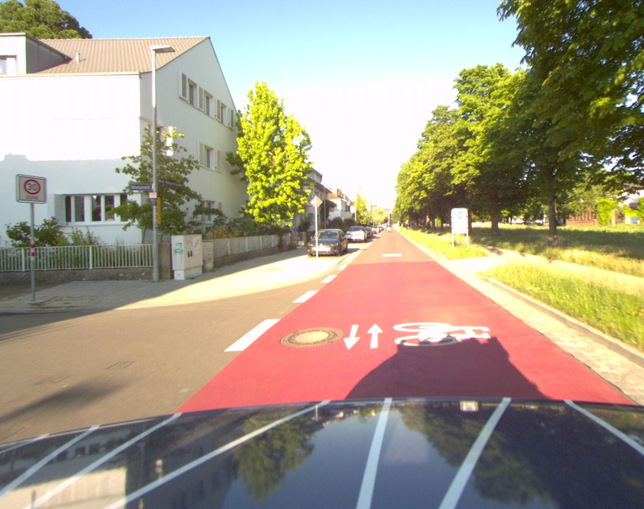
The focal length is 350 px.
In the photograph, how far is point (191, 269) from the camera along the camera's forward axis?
40.9 feet

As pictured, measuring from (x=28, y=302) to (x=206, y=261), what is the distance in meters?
4.42

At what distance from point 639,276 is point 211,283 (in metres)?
12.3

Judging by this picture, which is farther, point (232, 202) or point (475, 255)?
point (232, 202)

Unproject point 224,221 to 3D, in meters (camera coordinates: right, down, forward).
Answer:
(-4.58, -1.73, 18.57)

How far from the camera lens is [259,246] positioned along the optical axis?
64.3 feet

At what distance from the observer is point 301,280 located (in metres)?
12.4

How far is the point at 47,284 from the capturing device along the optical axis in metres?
12.6

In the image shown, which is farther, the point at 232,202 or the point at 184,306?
the point at 232,202

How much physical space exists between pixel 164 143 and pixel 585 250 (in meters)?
17.4

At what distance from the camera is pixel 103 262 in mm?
12409

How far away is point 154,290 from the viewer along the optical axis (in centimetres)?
1129

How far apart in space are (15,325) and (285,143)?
16330mm

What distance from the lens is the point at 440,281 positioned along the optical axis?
10.2 meters

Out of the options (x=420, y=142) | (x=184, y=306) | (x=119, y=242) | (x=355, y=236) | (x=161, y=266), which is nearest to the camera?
(x=184, y=306)

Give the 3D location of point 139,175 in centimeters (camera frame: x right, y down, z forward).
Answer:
(-593, -272, 1303)

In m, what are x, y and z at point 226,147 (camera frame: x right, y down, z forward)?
(-5.37, -6.39, 21.69)

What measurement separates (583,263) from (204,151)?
18.4 metres

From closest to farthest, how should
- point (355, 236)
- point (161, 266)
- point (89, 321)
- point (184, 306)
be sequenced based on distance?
1. point (89, 321)
2. point (184, 306)
3. point (161, 266)
4. point (355, 236)

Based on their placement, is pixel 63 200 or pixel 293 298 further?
pixel 63 200

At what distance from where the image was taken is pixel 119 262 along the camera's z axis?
1231cm

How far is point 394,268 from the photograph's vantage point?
13.4m

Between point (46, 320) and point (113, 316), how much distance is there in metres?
1.39
